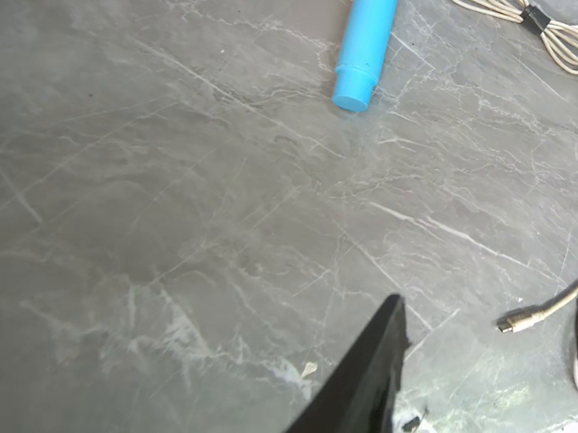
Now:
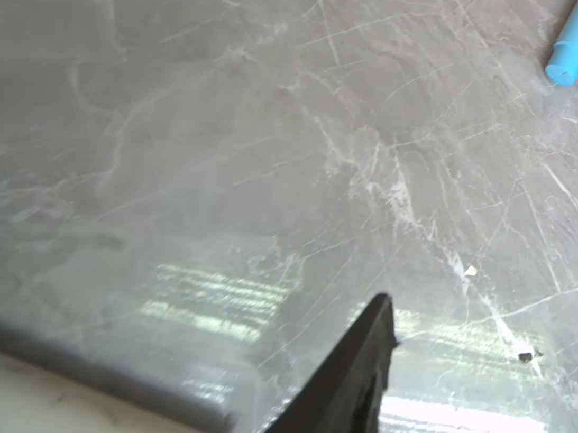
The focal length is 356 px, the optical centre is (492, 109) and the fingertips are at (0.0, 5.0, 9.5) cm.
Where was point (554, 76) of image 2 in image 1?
[347, 106]
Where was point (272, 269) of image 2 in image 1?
out of view
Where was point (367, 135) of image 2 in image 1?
[112, 285]
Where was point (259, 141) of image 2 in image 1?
out of view
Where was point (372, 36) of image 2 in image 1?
[86, 167]
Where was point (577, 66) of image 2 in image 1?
[364, 85]
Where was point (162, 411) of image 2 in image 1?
out of view
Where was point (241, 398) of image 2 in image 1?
out of view
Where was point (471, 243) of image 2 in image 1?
[301, 337]
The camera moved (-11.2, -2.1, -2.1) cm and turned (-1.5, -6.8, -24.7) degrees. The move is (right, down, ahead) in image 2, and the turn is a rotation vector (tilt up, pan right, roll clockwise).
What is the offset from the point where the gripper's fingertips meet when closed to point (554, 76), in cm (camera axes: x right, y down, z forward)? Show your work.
In image 1: (347, 106)
Lens distortion: small
Without the rotation = (347, 106) rotated by (1.5, 6.8, 24.7) degrees = (408, 48)
Shift in x = 408 - 554 = -146 px
Pixels from centre = 408 - 492 = -84 px
Depth = (focal length · move right - pixels from centre · move ahead) / shift = (356 · (-11.2) - (-84) · (-2.1)) / (-146) = (-3987.2 - 176.4) / (-146) = -4163.6 / (-146) = 28.5 cm
Right of the camera ≈ 5.0 cm
Down from the camera ≈ -2.5 cm
Offset = (right, down, depth) - fingertips = (5.0, -2.5, 28.5) - (0.0, 5.0, 9.5) = (5.0, -7.5, 19.0) cm
If I closed now, would that point be between the fingertips? no
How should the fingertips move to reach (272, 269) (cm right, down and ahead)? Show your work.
In image 1: out of view, so can't triangulate
Depth by eye ≈ 20.0 cm
Right of the camera ≈ -12.4 cm
Down from the camera ≈ 8.5 cm
Offset = (right, down, depth) - fingertips = (-12.4, 8.5, 20.0) - (0.0, 5.0, 9.5) = (-12.4, 3.5, 10.5) cm
If I closed now, would that point be between the fingertips? no
